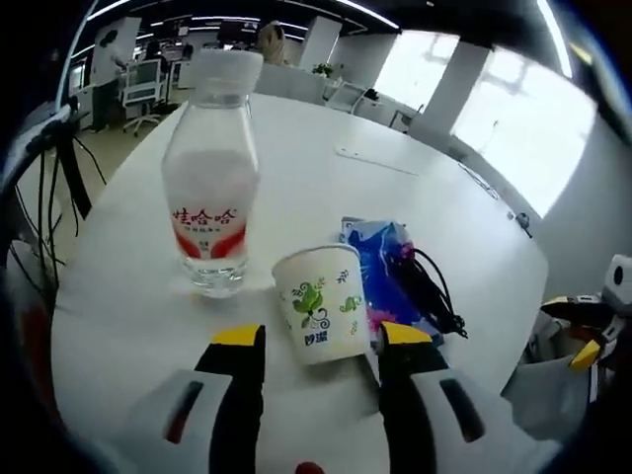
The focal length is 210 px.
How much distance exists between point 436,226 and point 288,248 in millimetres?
325

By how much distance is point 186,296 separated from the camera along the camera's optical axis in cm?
14.9

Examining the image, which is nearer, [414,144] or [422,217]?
[422,217]

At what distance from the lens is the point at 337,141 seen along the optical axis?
21.16 inches

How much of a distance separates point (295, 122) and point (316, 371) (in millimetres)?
616

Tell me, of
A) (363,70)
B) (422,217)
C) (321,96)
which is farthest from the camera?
(363,70)

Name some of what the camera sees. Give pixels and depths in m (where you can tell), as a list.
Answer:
- water bottle [211,179]
- blue packet [380,267]: 0.207 m
- paper cup [320,303]: 0.130 m

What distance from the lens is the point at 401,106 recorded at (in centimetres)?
297.2

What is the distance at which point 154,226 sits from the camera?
0.591 ft

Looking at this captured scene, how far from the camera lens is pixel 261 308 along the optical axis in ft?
0.56

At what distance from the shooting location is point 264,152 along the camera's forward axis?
36.4cm

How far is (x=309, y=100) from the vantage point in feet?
3.16

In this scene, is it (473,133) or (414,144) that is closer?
(414,144)

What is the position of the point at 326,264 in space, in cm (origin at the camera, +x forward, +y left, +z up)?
(14.0, -0.3, -1.9)

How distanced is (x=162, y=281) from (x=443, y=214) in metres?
0.55

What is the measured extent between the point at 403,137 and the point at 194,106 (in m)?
1.19

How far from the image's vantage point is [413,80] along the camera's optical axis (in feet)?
8.92

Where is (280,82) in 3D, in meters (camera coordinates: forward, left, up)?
(0.844, 0.211, 0.784)
